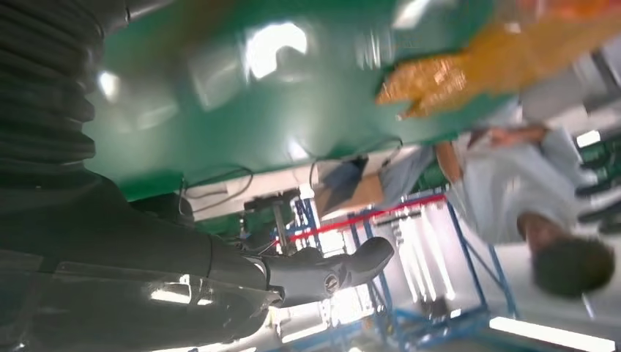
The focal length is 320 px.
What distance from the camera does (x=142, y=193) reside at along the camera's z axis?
77.2cm

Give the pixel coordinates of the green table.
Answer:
[220,110]
